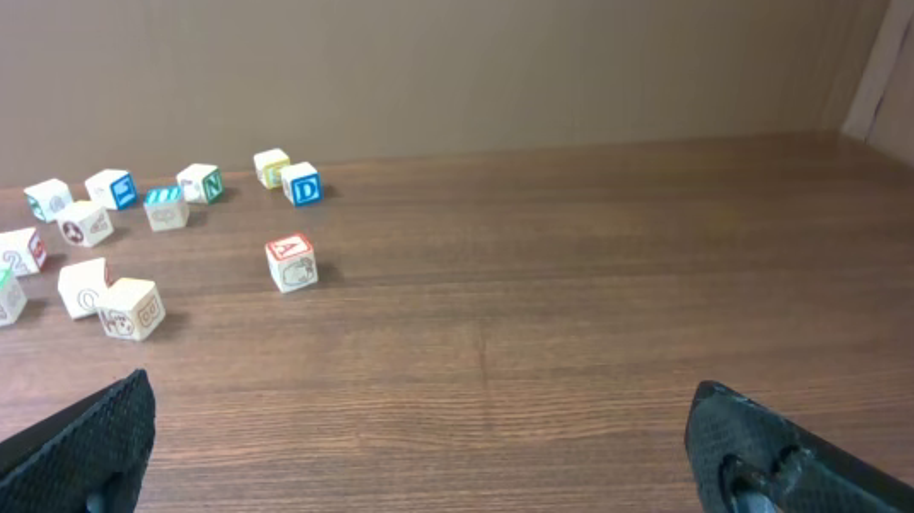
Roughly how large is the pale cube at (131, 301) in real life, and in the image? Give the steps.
Physical span ≈ 4.0 cm
Edges: (128, 337), (134, 280)
Apparent span = √((134 − 128)² + (337 − 280)²) = 57 px
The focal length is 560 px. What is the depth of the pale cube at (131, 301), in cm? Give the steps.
Depth = focal length × physical span ÷ apparent span = 560 × 4.0 ÷ 57 = 39.3 cm
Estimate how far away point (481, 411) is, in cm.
31.9
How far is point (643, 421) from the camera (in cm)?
30.7
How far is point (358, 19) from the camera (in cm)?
56.3
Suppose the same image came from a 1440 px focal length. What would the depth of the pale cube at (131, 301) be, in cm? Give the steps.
Depth = focal length × physical span ÷ apparent span = 1440 × 4.0 ÷ 57 = 101.1 cm
